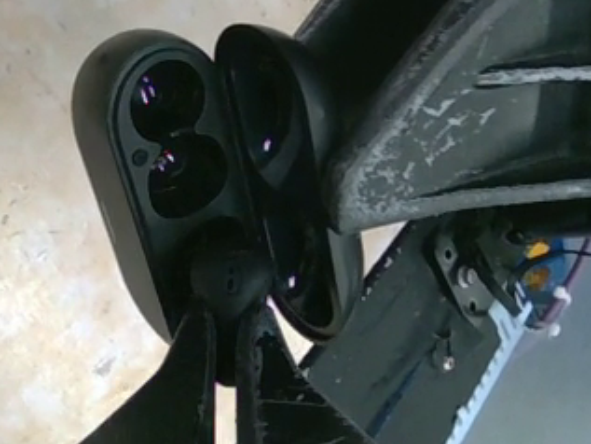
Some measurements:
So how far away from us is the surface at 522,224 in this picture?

52.3 centimetres

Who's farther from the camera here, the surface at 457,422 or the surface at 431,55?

the surface at 457,422

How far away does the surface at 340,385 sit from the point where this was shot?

42.3 centimetres

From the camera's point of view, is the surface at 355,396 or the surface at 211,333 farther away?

the surface at 355,396

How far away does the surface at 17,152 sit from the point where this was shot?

29.6 centimetres

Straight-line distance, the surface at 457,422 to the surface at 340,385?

11.0 centimetres

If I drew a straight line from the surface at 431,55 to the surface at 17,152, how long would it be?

20.3 centimetres

